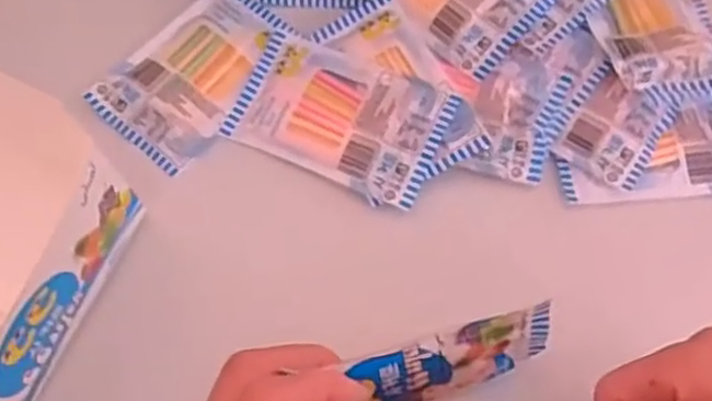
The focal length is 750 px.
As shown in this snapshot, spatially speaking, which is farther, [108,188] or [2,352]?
[108,188]

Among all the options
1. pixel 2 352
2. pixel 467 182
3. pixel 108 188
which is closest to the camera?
pixel 2 352

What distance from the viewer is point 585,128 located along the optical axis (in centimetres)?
36.2

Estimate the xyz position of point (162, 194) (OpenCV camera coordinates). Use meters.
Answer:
(-0.093, -0.003, 0.358)

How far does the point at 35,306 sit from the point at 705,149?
31.2 centimetres

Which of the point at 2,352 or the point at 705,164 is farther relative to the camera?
the point at 705,164

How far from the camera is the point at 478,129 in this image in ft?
1.169

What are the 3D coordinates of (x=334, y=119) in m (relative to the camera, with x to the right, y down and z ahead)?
(-0.010, -0.039, 0.361)

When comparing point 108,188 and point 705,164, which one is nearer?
point 108,188

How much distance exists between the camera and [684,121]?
0.373 m

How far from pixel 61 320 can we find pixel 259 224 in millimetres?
102

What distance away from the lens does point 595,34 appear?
371 millimetres

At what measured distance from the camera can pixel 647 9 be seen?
38.7 cm

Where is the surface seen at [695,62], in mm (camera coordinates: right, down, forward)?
(164, -66, 361)

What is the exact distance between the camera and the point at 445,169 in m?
0.354

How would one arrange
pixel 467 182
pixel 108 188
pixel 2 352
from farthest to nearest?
pixel 467 182, pixel 108 188, pixel 2 352

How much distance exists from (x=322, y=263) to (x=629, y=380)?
16.0 centimetres

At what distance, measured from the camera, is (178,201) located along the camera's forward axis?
14.11 inches

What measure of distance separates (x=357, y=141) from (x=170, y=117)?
9.3cm

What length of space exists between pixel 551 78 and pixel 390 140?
87mm

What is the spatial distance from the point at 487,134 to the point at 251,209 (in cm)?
12.0

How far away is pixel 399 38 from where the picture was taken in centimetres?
38.1

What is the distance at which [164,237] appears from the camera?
1.179 ft
